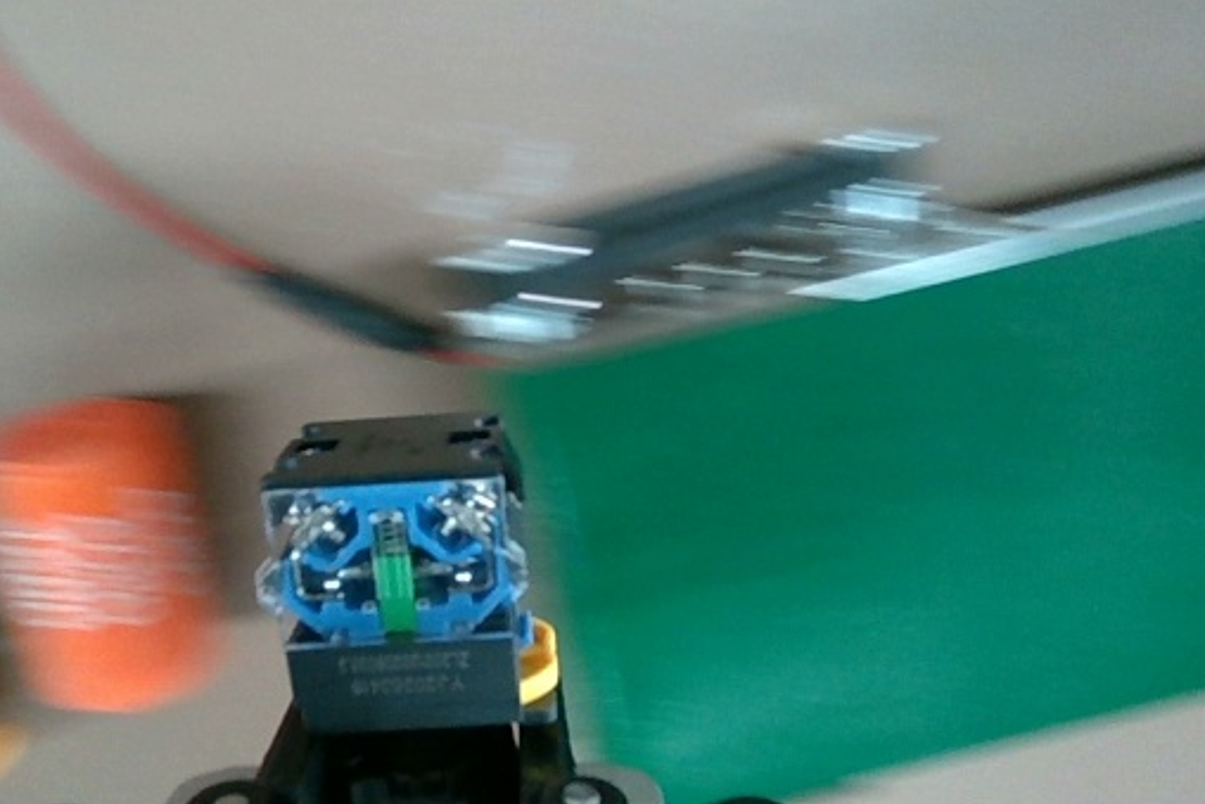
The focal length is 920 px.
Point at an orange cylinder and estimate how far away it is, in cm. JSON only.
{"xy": [84, 494], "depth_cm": 24.2}
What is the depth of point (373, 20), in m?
0.247
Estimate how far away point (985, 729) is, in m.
0.260
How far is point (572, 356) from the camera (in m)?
0.214
